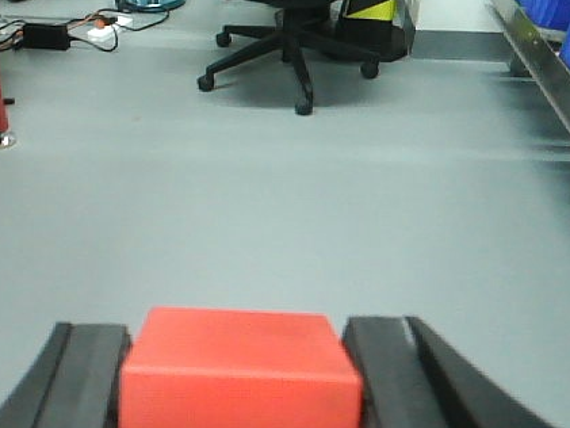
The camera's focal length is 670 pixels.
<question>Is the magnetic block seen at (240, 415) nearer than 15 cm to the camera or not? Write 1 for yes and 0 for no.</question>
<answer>1</answer>
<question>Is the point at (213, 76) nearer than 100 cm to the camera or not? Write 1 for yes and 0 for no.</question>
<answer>0</answer>
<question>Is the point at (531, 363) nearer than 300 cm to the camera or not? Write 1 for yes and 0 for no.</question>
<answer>1</answer>
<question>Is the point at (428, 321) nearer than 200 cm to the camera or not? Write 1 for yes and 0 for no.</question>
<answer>1</answer>
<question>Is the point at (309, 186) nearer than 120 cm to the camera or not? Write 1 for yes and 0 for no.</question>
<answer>0</answer>
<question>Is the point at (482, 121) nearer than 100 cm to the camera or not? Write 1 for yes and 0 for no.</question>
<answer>0</answer>
